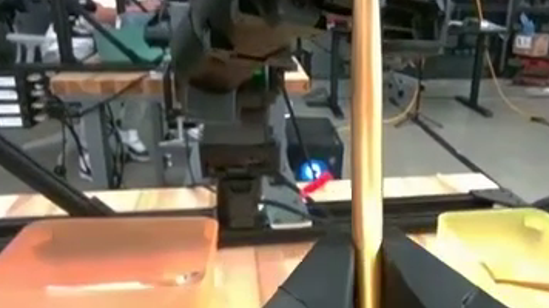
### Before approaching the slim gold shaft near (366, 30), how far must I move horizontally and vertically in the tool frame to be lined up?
1 mm to the left, 44 mm up

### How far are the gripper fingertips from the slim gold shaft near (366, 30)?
50 mm

